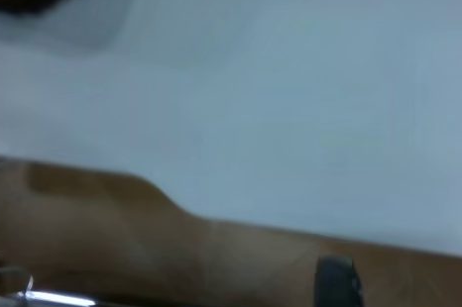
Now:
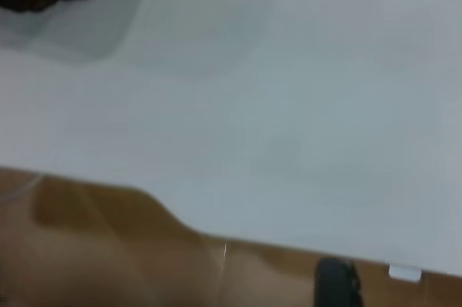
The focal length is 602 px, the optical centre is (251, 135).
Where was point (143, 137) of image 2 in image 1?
[141, 128]
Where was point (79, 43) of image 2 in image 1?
[76, 37]
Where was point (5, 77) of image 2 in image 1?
[5, 72]
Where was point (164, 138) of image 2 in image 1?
[161, 129]
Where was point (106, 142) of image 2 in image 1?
[106, 133]
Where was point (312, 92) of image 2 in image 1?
[302, 84]
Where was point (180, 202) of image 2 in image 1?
[178, 190]
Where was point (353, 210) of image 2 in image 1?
[341, 196]
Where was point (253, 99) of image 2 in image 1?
[245, 92]
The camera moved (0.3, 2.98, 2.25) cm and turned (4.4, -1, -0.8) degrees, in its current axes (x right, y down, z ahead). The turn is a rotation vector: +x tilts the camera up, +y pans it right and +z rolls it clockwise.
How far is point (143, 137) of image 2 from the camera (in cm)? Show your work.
Match in image 1: (141, 128)
Lens distortion: small
Without the rotation = (141, 128) rotated by (-4.4, 1, 0.8) degrees = (151, 173)
Shift in y = 173 − 137 = 36 px
Pixels from centre = 173 − 135 = 38 px
Depth = (focal length × move down − pixels from centre × move ahead) / shift = (602 × 2.98 − 38 × 2.25) / 36 = (1793.96 − 85.5) / 36 = 1708.46 / 36 = 47.5 cm
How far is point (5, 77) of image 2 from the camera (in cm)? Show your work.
Match in image 1: (5, 72)
Lens distortion: small
Without the rotation = (5, 72) rotated by (-4.4, 1, 0.8) degrees = (19, 115)
Shift in y = 115 − 77 = 38 px
Pixels from centre = 115 − 135 = -20 px
Depth = (focal length × move down − pixels from centre × move ahead) / shift = (602 × 2.98 − (-20) × 2.25) / 38 = (1793.96 − (-45)) / 38 = 1838.96 / 38 = 48.4 cm
